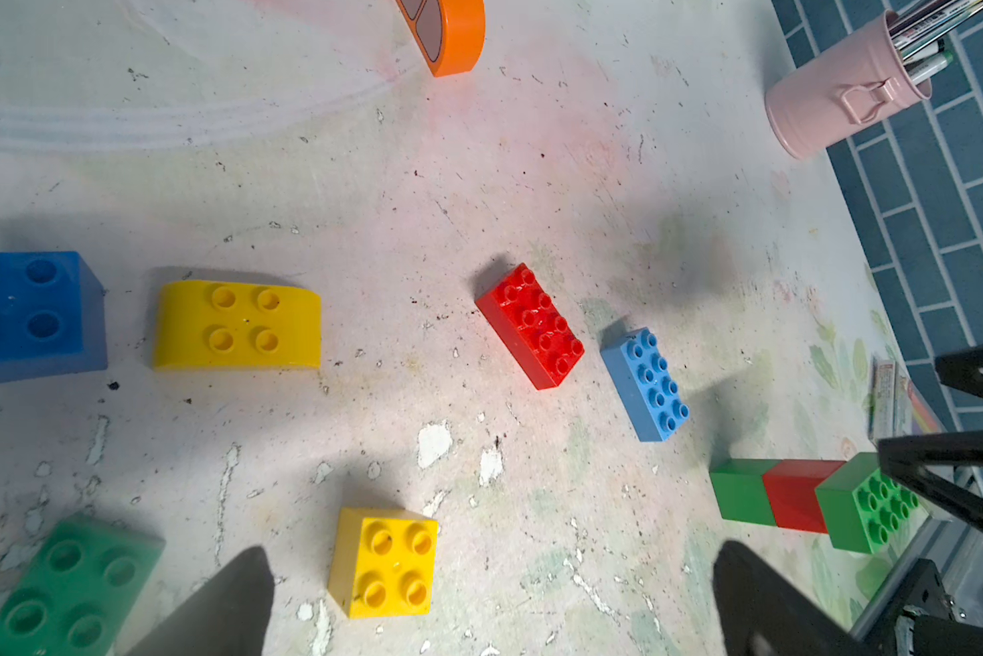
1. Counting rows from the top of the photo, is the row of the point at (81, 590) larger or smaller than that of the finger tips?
larger
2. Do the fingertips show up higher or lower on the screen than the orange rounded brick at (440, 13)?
lower
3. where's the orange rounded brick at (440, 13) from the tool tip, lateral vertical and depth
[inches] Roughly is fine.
left by 1 inch; up by 4 inches; forward by 10 inches
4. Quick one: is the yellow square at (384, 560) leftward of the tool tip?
yes
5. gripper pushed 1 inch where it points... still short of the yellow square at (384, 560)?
yes
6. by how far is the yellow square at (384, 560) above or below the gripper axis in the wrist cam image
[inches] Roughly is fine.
down by 3 inches
